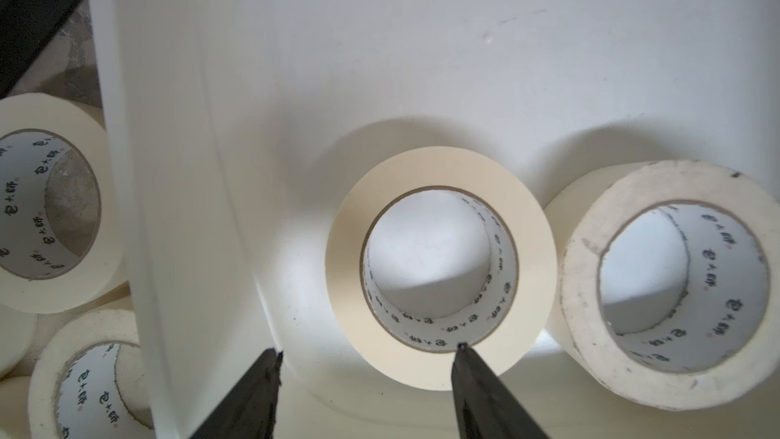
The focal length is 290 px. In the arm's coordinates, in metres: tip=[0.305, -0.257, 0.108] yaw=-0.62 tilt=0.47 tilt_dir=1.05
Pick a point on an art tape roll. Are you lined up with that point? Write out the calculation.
Art tape roll: at (406, 343)
Spot straight below the gripper: (379, 299)
Gap right in the picture ≈ 0.013 m
Gap up in the picture ≈ -0.019 m
Picture right, in the arm's axes = (cos(yaw), sin(yaw)) = (cos(-0.62), sin(-0.62)) = (0.814, -0.581)
Picture up, in the arm's axes = (-sin(yaw), cos(yaw)) = (0.581, 0.814)
Move = gap right · picture right + gap up · picture up = 0.013 · (0.814, -0.581) + (-0.019) · (0.581, 0.814) = (0.000, -0.023) m
Target = tip + move = (0.305, -0.257) + (0.000, -0.023) = (0.305, -0.280) m
Distance to move = √(0.000² + (-0.023)²) = 0.023 m
Lined up (within 0.02 m)? 0.023 ≥ 0.02, so no
